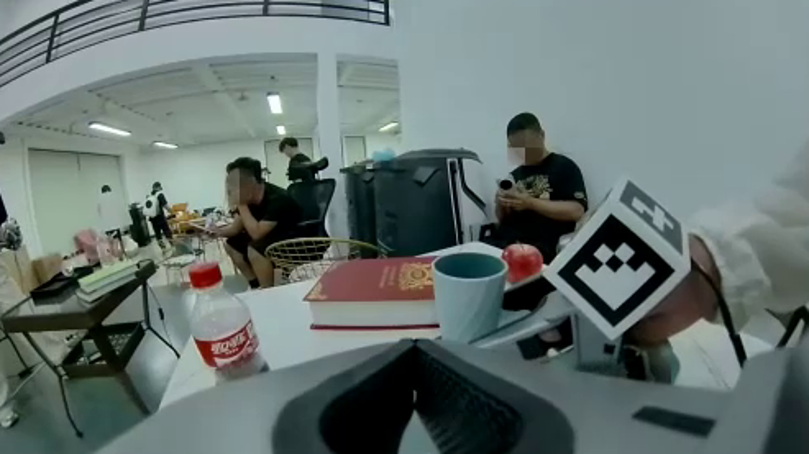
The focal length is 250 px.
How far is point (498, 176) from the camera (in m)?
1.68
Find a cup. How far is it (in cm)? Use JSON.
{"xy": [470, 294], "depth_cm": 22.4}
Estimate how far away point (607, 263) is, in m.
0.13
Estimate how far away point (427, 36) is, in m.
2.13
